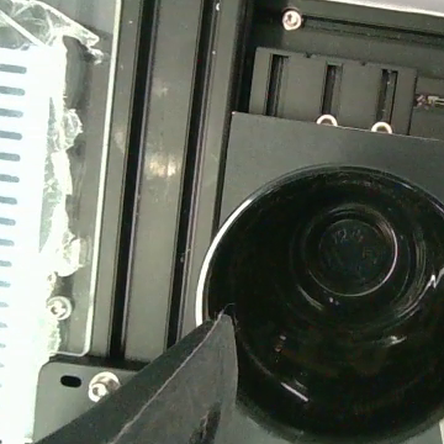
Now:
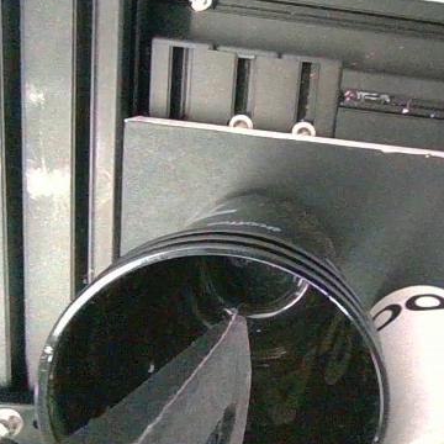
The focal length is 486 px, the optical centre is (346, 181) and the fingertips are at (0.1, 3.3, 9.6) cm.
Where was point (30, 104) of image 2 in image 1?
[155, 96]
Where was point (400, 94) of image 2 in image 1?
out of view
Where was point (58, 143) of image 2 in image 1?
[175, 131]
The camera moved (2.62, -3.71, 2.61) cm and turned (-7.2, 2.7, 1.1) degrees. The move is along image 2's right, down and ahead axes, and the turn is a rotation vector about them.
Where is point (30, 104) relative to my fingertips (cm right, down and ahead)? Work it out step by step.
In image 1: (155, 96)
Lens distortion: small
With the camera's turn undone = (155, 96) rotated by (7.2, -2.7, -1.1) degrees = (119, 33)
Disparity in x = 119 − 30 = 89 px
Pixels from centre = 119 − 346 = -227 px
Depth = (focal length × move right − pixels from centre × move ahead) / disparity = (486 × 2.62 − (-227) × 2.61) / 89 = (1273.32 − (-592.47)) / 89 = 1865.79 / 89 = 21.0 cm
Right of the camera ≈ -13.9 cm
Down from the camera ≈ -3.4 cm
Offset = (right, down, depth) − fingertips = (-13.9, -3.4, 21.0) − (0.1, 3.3, 9.6) = (-14.0, -6.7, 11.4) cm
Between the fingers? no
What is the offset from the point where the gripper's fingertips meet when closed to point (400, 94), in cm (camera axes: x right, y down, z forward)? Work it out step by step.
In image 1: out of view, so can't triangulate
Depth ≈ 23.0 cm
Right of the camera = (x − centre x) × depth / focal length = (400 − 346) × 23.0 / 486 = 2.6 cm
Down from the camera = (y − centre y) × depth / focal length = (94 − 181) × 23.0 / 486 = -4.1 cm
Offset = (right, down, depth) − fingertips = (2.6, -4.1, 23.0) − (0.1, 3.3, 9.6) = (2.5, -7.4, 13.4) cm
Between the fingers? no
